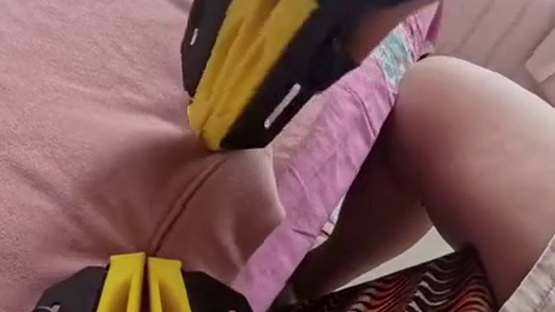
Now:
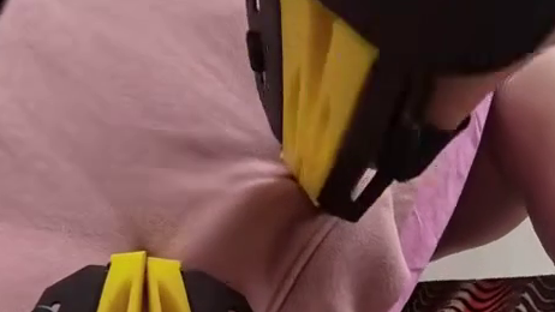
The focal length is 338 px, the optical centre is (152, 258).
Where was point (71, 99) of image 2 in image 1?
[13, 66]
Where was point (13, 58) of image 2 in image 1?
out of view
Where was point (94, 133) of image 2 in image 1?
[25, 90]
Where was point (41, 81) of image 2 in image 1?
out of view
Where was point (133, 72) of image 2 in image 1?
[64, 52]
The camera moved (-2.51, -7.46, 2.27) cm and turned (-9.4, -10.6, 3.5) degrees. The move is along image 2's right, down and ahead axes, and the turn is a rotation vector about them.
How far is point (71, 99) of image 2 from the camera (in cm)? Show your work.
Same point in image 1: (13, 66)
Lens distortion: too large to triangulate
Depth by eye ≈ 17.3 cm
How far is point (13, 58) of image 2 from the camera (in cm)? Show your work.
Same point in image 1: out of view, so can't triangulate
Depth by eye ≈ 17.7 cm
